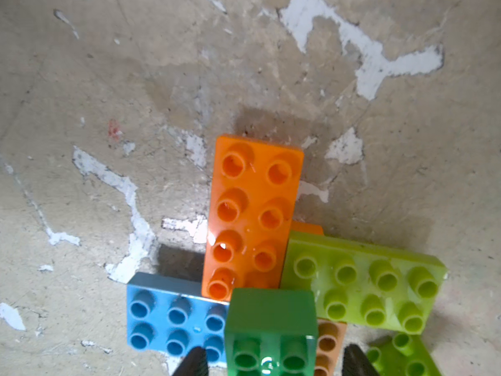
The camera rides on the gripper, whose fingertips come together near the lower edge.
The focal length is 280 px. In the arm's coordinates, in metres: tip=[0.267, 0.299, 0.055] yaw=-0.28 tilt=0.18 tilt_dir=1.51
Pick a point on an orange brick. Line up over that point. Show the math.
Orange brick: at (253, 216)
Spot straight below the gripper: (274, 358)
Offset right in the picture ~ -0.008 m
Offset up in the picture ~ 0.040 m
Picture right, in the arm's axes = (cos(yaw), sin(yaw)) = (cos(-0.28), sin(-0.28)) = (0.961, -0.276)
Picture up, in the arm's axes = (-sin(yaw), cos(yaw)) = (0.276, 0.961)
Move = offset right * picture right + offset up * picture up = -0.008 * (0.961, -0.276) + 0.040 * (0.276, 0.961) = (0.003, 0.041) m
Target = tip + move = (0.267, 0.299) + (0.003, 0.041) = (0.270, 0.340) m
Distance to move = sqrt(0.003**2 + 0.041**2) = 0.041 m
Lined up to begin with (within 0.02 m)? 0.041 >= 0.02, so no
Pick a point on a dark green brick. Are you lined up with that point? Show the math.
Dark green brick: at (269, 342)
Spot straight below the gripper: (274, 358)
Offset right in the picture ~ -0.001 m
Offset up in the picture ~ 0.005 m
Picture right, in the arm's axes = (cos(yaw), sin(yaw)) = (cos(-0.28), sin(-0.28)) = (0.961, -0.276)
Picture up, in the arm's axes = (-sin(yaw), cos(yaw)) = (0.276, 0.961)
Move = offset right * picture right + offset up * picture up = -0.001 * (0.961, -0.276) + 0.005 * (0.276, 0.961) = (0.000, 0.005) m
Target = tip + move = (0.267, 0.299) + (0.000, 0.005) = (0.267, 0.304) m
Distance to move = sqrt(0.000**2 + 0.005**2) = 0.005 m
Lined up (within 0.02 m)? 0.005 < 0.02, so yes
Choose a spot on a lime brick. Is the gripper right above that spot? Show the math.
Lime brick: at (363, 285)
Spot straight below the gripper: (274, 358)
Offset right in the picture ~ 0.035 m
Offset up in the picture ~ 0.013 m
Picture right, in the arm's axes = (cos(yaw), sin(yaw)) = (cos(-0.28), sin(-0.28)) = (0.961, -0.276)
Picture up, in the arm's axes = (-sin(yaw), cos(yaw)) = (0.276, 0.961)
Move = offset right * picture right + offset up * picture up = 0.035 * (0.961, -0.276) + 0.013 * (0.276, 0.961) = (0.037, 0.003) m
Target = tip + move = (0.267, 0.299) + (0.037, 0.003) = (0.304, 0.302) m
Distance to move = sqrt(0.037**2 + 0.003**2) = 0.037 m
Lined up (within 0.02 m)? 0.037 >= 0.02, so no
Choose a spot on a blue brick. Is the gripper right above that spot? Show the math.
Blue brick: at (173, 316)
Spot straight below the gripper: (274, 358)
Offset right in the picture ~ -0.044 m
Offset up in the picture ~ -0.004 m
Picture right, in the arm's axes = (cos(yaw), sin(yaw)) = (cos(-0.28), sin(-0.28)) = (0.961, -0.276)
Picture up, in the arm's axes = (-sin(yaw), cos(yaw)) = (0.276, 0.961)
Move = offset right * picture right + offset up * picture up = -0.044 * (0.961, -0.276) + (-0.004) * (0.276, 0.961) = (-0.043, 0.008) m
Target = tip + move = (0.267, 0.299) + (-0.043, 0.008) = (0.224, 0.307) m
Distance to move = sqrt((-0.043)**2 + 0.008**2) = 0.044 m
Lined up (within 0.02 m)? 0.044 >= 0.02, so no
